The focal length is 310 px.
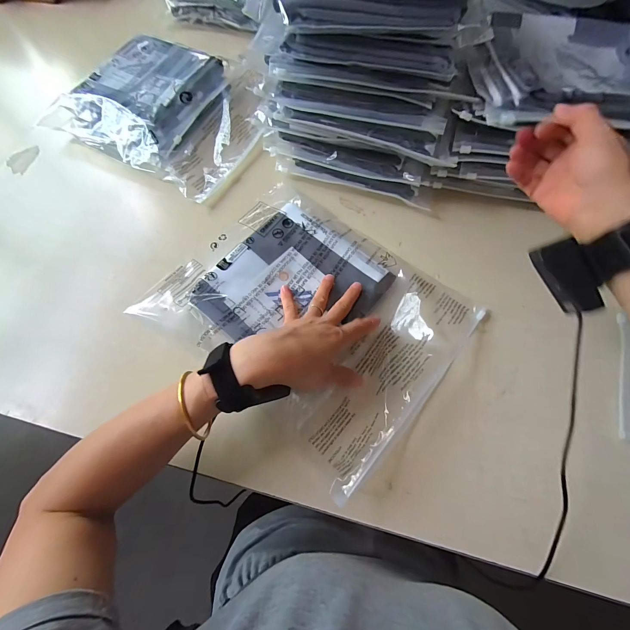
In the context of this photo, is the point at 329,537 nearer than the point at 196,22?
Yes

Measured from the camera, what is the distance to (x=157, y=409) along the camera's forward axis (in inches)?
10.13

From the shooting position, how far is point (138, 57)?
1.809 ft

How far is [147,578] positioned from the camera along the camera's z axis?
0.824 m

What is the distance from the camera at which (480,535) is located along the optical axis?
1.010ft

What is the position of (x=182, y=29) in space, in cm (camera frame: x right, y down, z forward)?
(-29.1, -62.7, 67.6)

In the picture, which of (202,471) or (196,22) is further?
(196,22)

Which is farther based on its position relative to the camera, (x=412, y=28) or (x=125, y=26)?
(x=125, y=26)

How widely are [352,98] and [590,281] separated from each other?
0.317 meters

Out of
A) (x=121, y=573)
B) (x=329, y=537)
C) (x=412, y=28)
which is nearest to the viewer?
(x=412, y=28)

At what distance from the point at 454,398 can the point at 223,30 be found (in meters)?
0.838

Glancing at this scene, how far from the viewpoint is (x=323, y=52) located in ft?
1.116

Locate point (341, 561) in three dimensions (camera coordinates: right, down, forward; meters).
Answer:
(0.022, 0.205, 0.257)

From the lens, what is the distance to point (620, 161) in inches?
9.86

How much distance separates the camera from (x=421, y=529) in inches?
12.25

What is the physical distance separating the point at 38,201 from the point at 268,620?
2.401 feet

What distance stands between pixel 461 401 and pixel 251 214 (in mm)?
368

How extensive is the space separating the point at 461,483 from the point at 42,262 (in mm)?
869

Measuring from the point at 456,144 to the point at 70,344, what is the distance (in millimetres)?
925

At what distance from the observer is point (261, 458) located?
1.102ft

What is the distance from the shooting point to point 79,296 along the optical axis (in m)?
0.758

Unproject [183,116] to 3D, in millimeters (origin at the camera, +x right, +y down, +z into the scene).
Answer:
(-220, -331, 513)

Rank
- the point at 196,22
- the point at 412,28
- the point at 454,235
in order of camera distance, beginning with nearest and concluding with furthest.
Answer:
the point at 412,28 < the point at 454,235 < the point at 196,22
